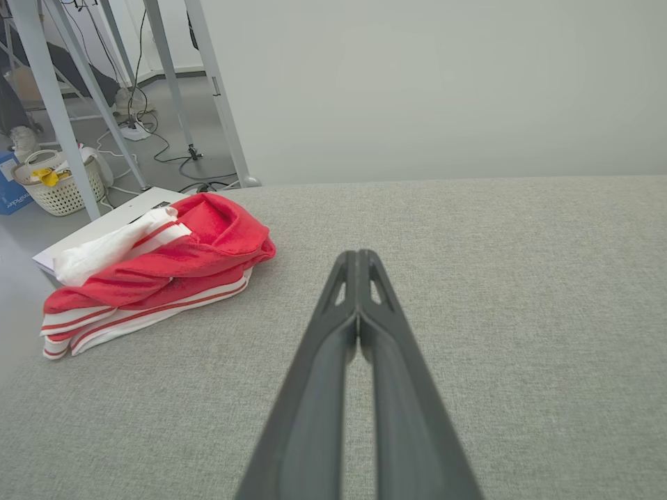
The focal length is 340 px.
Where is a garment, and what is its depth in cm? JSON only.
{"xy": [167, 265], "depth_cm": 23.7}
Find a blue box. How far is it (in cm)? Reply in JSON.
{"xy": [3, 194], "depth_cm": 110.3}
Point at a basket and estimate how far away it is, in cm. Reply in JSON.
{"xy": [58, 198], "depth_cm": 104.5}
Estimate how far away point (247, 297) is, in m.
0.28
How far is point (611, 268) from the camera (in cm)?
27.1
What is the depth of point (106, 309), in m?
0.25
